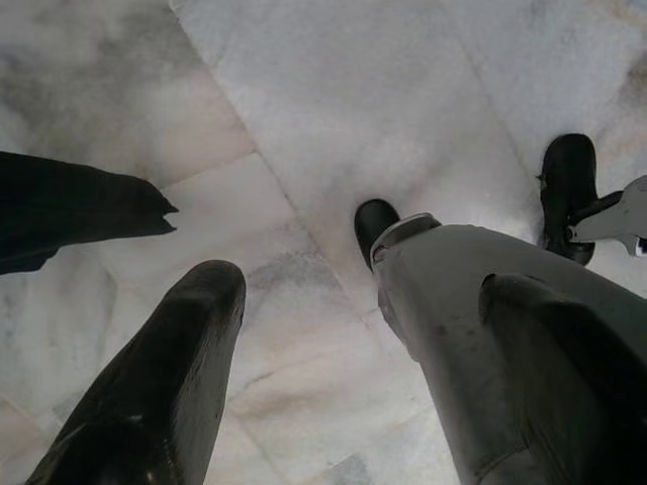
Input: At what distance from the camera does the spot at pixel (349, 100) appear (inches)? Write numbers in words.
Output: Twenty-three inches.
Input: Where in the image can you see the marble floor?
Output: (334, 91)
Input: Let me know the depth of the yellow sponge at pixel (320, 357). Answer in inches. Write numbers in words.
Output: Not found.
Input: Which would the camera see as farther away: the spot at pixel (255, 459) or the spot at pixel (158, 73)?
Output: The spot at pixel (255, 459).
